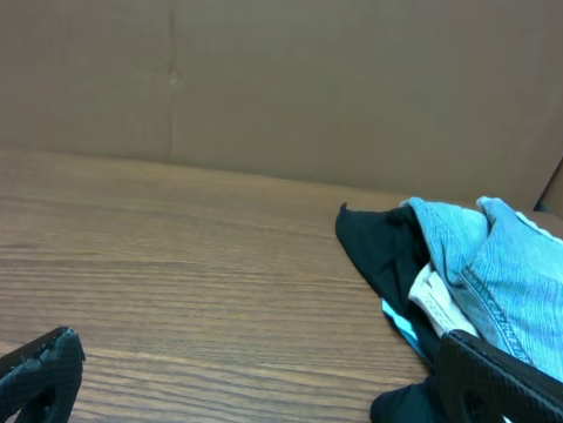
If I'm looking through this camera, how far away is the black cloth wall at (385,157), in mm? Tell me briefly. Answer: No black cloth wall in view, so I can't say.
